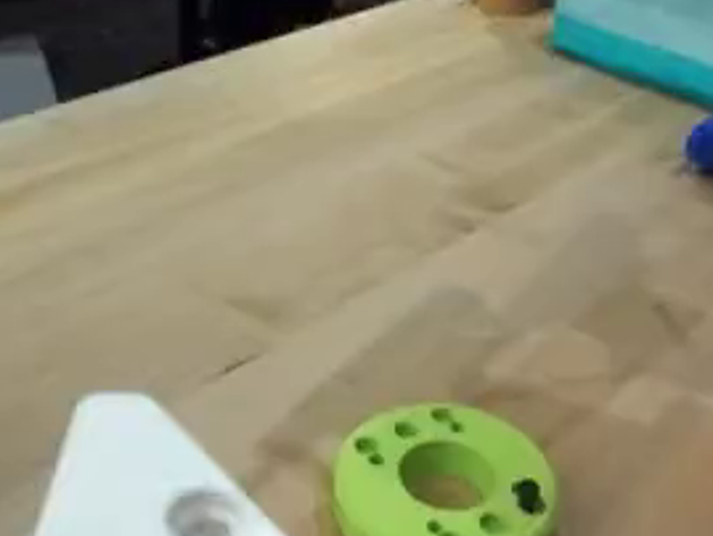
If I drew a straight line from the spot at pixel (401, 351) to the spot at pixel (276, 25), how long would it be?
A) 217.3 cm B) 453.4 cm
A) 217.3 cm

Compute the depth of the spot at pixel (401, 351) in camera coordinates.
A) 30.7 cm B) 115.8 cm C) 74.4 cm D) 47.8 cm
D) 47.8 cm

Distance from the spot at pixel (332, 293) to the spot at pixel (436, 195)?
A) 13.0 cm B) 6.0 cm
A) 13.0 cm

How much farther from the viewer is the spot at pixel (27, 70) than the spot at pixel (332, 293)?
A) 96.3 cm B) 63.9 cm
A) 96.3 cm

